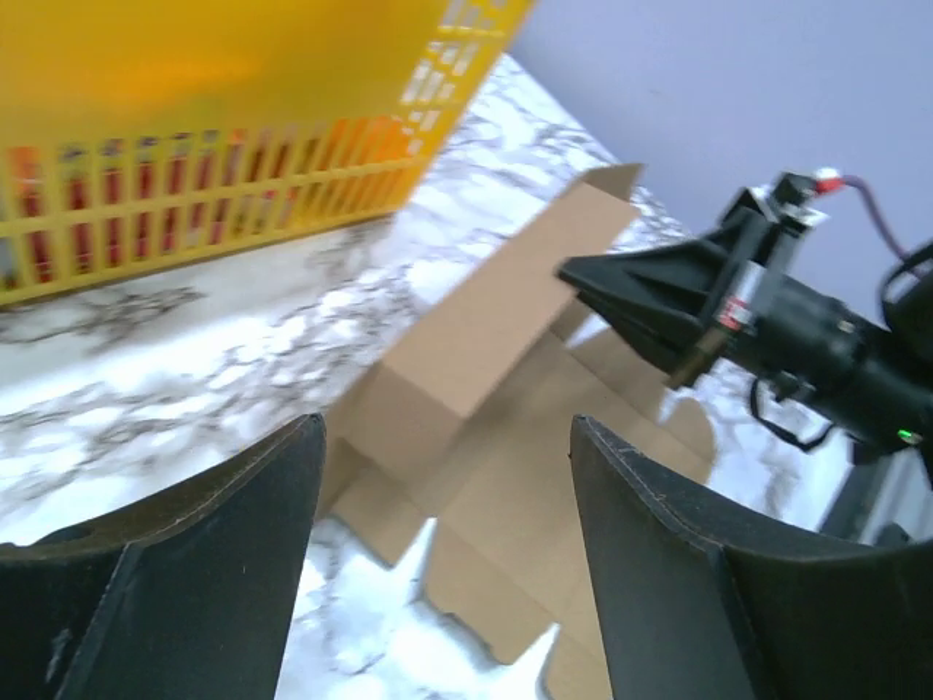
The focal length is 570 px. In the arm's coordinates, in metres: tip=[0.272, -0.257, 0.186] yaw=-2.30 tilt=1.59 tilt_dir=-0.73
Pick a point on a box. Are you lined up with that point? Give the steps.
Box: pixel (481, 336)
Spot straight below the gripper: (311, 616)
Offset right in the image ≈ 0.043 m
Offset up in the image ≈ 0.106 m
Image right, in the arm's axes = (cos(yaw), sin(yaw)) = (cos(-2.30), sin(-2.30)) = (-0.666, -0.746)
Image up, in the arm's axes = (-sin(yaw), cos(yaw)) = (0.746, -0.666)
Move = offset right · image right + offset up · image up = 0.043 · (-0.666, -0.746) + 0.106 · (0.746, -0.666) = (0.050, -0.103) m
Goal = tip + move = (0.272, -0.257) + (0.050, -0.103) = (0.322, -0.360) m
Distance to move = √(0.050² + (-0.103)²) = 0.114 m
Lined up (within 0.02 m)? 0.114 ≥ 0.02, so no
